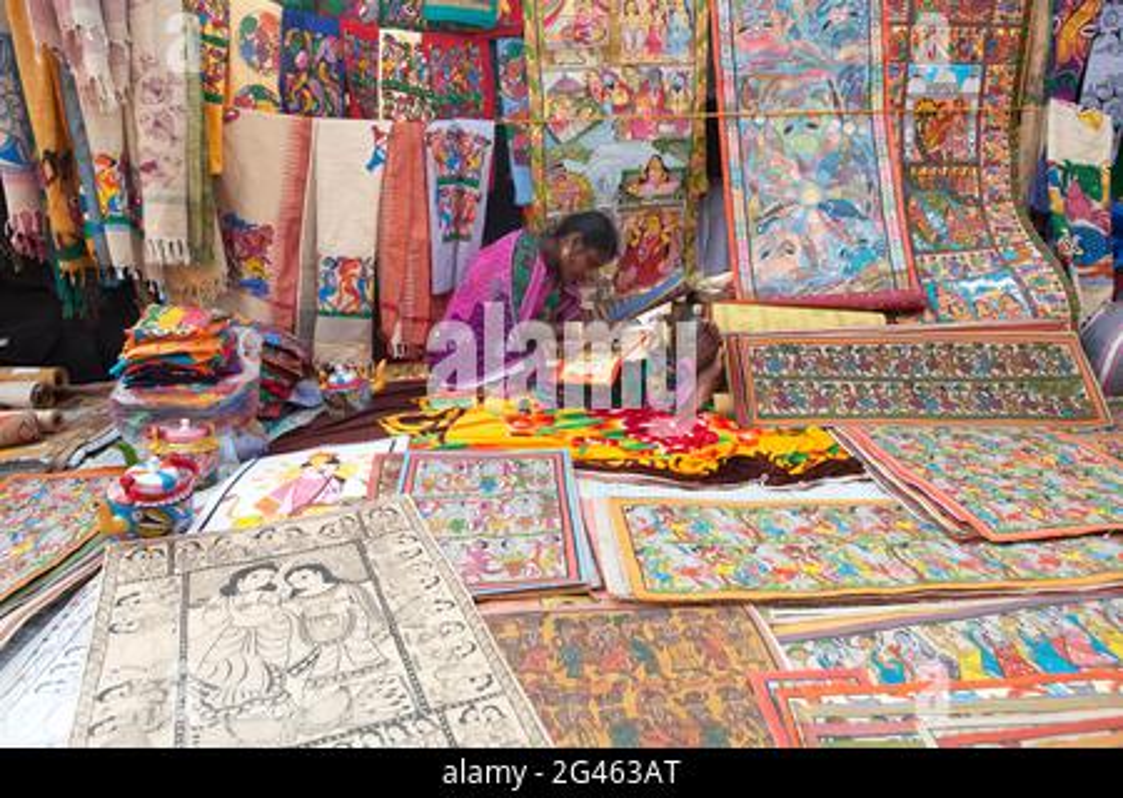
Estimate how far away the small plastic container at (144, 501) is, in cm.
188.6
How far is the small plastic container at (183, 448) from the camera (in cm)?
221.1
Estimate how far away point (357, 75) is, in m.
3.205
